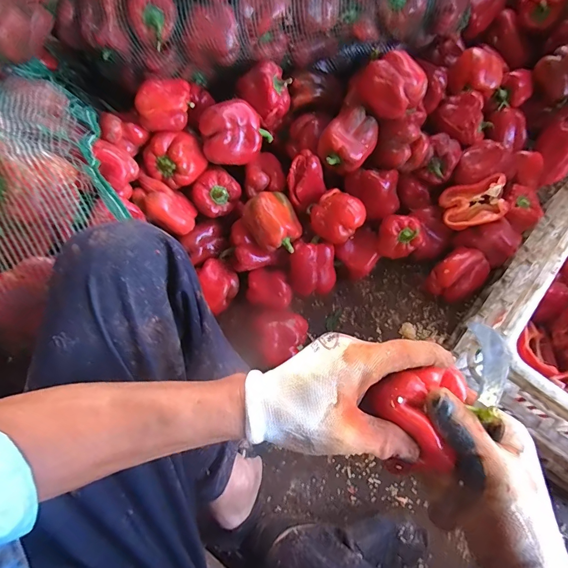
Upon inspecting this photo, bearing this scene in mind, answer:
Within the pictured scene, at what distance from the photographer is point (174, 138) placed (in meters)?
0.650

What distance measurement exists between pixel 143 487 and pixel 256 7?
2.396ft

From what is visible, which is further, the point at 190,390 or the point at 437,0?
the point at 437,0

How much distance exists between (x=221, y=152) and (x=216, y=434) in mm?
502

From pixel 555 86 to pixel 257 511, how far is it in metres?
0.973

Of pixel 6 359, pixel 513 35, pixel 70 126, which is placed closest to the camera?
pixel 6 359

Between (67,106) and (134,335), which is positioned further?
(67,106)

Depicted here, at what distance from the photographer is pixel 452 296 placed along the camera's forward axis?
0.721 meters

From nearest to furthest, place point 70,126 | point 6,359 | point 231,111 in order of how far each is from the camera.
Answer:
point 6,359 → point 70,126 → point 231,111

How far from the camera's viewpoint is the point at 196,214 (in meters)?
0.684

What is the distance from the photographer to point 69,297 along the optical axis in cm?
32.9

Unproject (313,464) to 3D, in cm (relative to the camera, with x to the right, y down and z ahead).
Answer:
(5.1, 31.2, 65.2)

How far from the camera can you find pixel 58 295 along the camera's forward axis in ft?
1.110

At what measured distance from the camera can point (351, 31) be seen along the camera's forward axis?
70.7 centimetres

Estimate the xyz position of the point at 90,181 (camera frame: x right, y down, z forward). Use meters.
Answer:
(-0.253, -0.133, 0.492)

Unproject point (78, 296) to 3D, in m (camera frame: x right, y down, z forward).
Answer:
(-0.176, 0.011, 0.324)

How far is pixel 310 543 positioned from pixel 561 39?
1043mm

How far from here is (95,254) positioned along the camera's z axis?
12.90 inches

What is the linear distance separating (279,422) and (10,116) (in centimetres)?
51.7

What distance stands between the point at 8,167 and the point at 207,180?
1.002ft

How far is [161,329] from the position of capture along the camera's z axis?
13.72 inches

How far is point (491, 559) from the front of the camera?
290mm

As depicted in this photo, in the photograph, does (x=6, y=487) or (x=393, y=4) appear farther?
(x=393, y=4)
